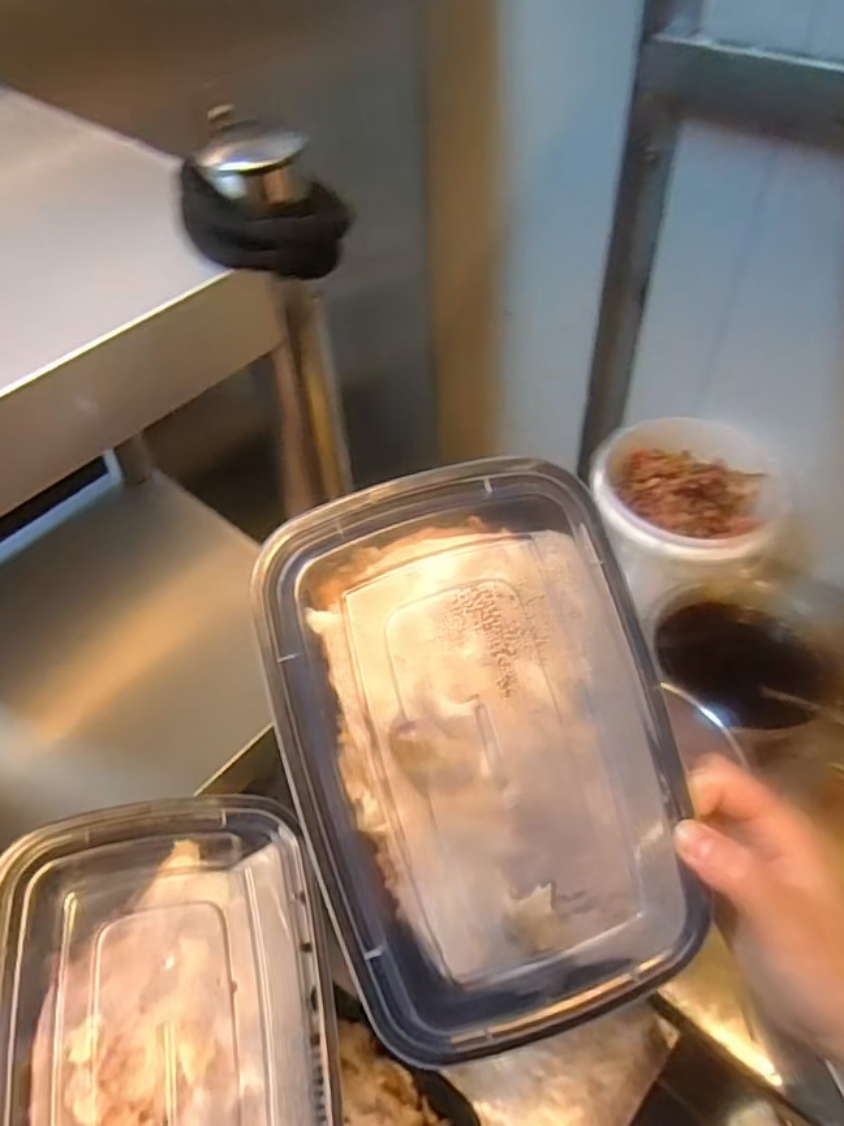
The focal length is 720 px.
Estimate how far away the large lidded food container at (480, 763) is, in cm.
27.9
